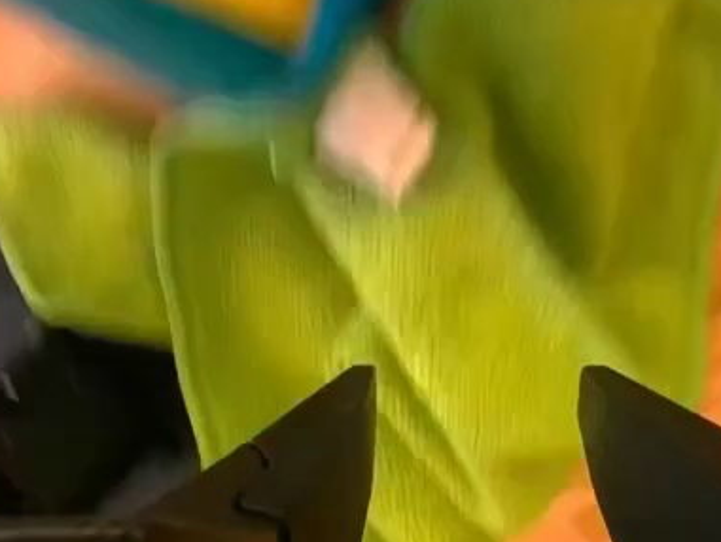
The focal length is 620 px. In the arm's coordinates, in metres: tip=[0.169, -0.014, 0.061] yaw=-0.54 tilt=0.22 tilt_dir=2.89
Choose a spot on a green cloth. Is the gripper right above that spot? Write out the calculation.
Green cloth: at (464, 268)
Spot straight below the gripper: (517, 283)
Error right in the image ≈ -0.014 m
Error up in the image ≈ 0.003 m
Image right, in the arm's axes = (cos(yaw), sin(yaw)) = (cos(-0.54), sin(-0.54)) = (0.858, -0.514)
Image up, in the arm's axes = (-sin(yaw), cos(yaw)) = (0.514, 0.858)
Move = error right * image right + error up * image up = -0.014 * (0.858, -0.514) + 0.003 * (0.514, 0.858) = (-0.010, 0.010) m
Goal = tip + move = (0.169, -0.014) + (-0.010, 0.010) = (0.159, -0.004) m
Distance to move = sqrt((-0.010)^2 + 0.010^2) = 0.014 m
Lined up (within 0.02 m)? 0.014 < 0.02, so yes
